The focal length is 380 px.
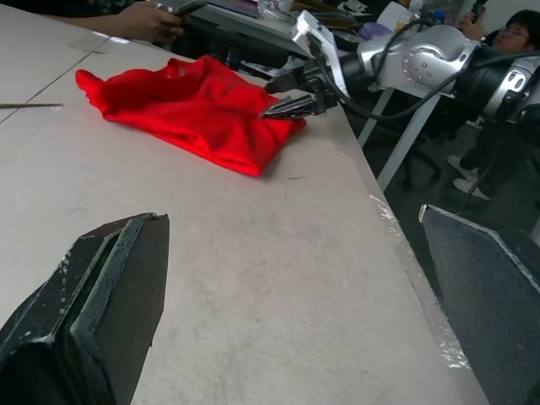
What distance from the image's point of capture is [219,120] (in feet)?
1.343

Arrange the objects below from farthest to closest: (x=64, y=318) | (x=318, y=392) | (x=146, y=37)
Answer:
(x=146, y=37)
(x=318, y=392)
(x=64, y=318)

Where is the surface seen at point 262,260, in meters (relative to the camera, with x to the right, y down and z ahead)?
(-0.006, 0.042, 0.273)

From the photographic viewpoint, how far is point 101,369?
0.196ft

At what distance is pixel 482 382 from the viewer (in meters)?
0.077

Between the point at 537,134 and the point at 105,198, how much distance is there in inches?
15.16

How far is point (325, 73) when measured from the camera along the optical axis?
443 millimetres

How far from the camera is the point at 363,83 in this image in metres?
0.439

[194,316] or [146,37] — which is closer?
[194,316]

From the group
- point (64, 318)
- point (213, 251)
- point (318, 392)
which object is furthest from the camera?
point (213, 251)

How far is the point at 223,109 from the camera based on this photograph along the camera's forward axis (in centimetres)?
43.9

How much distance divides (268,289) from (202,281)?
0.144 feet

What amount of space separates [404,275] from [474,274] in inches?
9.41

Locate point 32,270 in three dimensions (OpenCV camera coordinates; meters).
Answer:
(-0.134, 0.038, 0.206)

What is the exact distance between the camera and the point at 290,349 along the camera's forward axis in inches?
8.66

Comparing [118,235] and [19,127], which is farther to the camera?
[19,127]

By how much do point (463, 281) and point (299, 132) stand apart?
413 mm

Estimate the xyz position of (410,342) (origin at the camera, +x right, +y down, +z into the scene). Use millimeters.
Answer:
(92, 92, 251)

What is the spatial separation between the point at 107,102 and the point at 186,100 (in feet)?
0.357

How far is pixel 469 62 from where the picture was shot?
37.3 centimetres

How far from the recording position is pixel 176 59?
0.532 m

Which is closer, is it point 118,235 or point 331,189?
point 118,235

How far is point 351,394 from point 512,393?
0.520 ft
